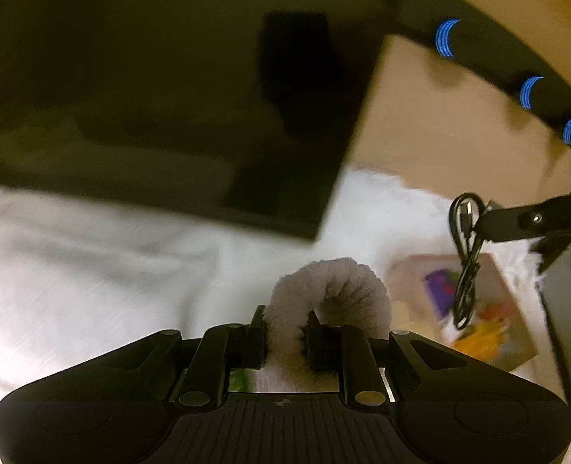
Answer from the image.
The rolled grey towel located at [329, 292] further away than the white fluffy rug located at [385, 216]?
Nope.

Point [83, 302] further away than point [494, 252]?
Nope.

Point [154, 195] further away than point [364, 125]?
Nope.

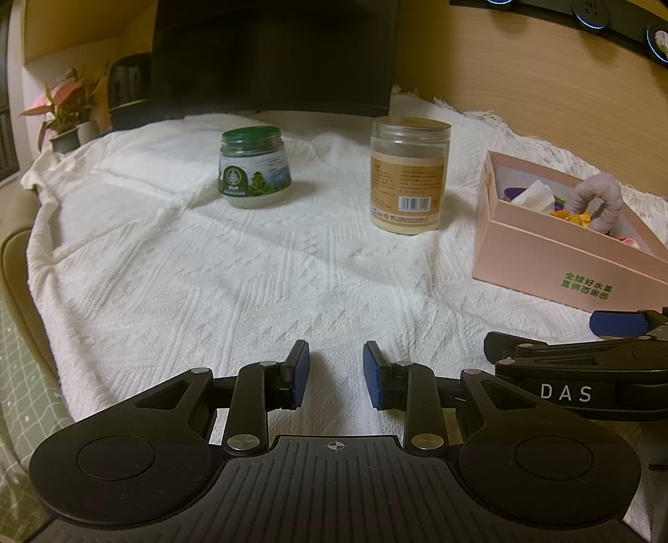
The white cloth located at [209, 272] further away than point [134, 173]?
Nope.

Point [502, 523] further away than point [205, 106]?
Nope.

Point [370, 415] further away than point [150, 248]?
Nope.

